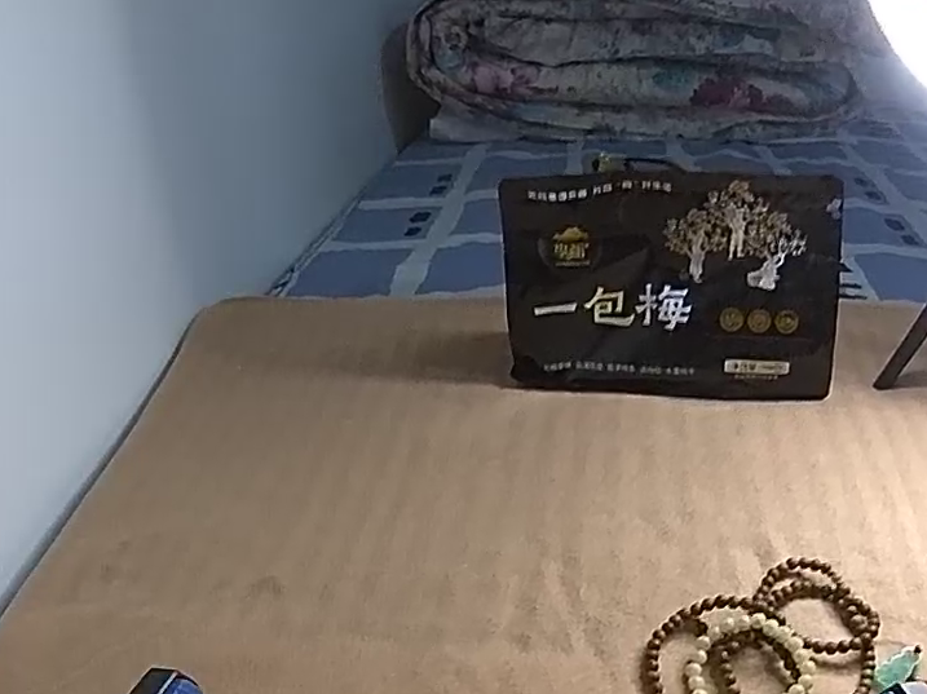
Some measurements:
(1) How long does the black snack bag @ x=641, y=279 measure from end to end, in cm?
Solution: At full length, the black snack bag @ x=641, y=279 measures close to 23.5 centimeters.
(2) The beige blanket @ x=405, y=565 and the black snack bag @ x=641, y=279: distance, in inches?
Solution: The actual distance between the beige blanket @ x=405, y=565 and the black snack bag @ x=641, y=279 is close to 10.2 inches.
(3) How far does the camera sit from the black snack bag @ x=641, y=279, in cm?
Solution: Looking through the camera, the black snack bag @ x=641, y=279 is about 54.6 centimeters away.
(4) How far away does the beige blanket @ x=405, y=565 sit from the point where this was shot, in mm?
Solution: The depth of the beige blanket @ x=405, y=565 is 442 millimeters.
